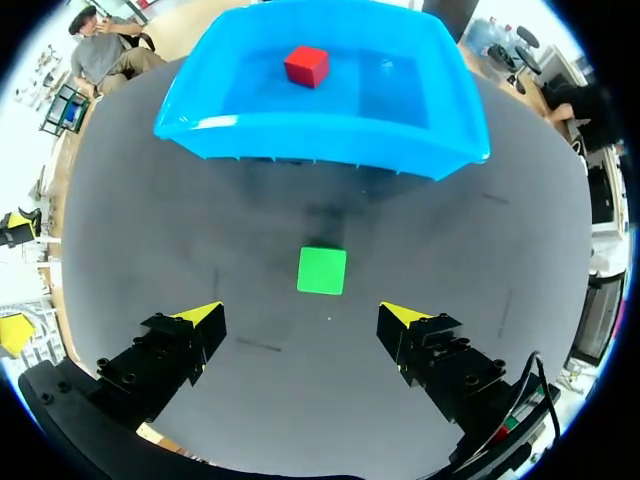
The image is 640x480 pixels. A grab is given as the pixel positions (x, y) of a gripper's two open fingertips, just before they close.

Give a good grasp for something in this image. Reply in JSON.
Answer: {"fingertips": [[287, 264], [356, 268]]}

